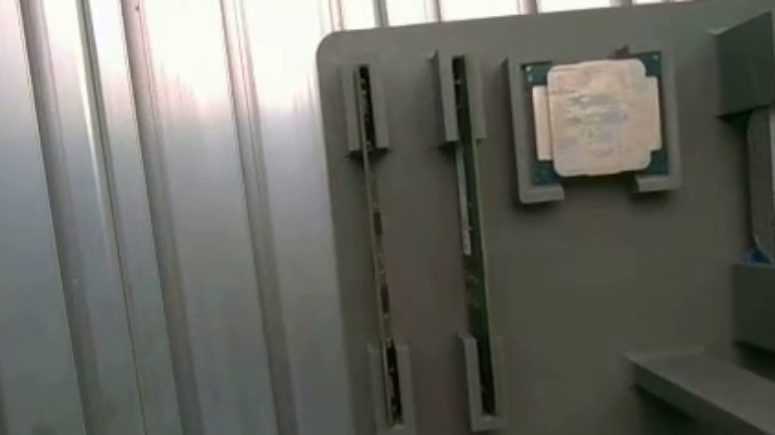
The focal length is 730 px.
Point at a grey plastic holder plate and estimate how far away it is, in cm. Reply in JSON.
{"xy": [601, 272], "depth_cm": 29.5}
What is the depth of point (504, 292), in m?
0.295
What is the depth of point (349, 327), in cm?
29.8
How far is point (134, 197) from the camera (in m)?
0.298
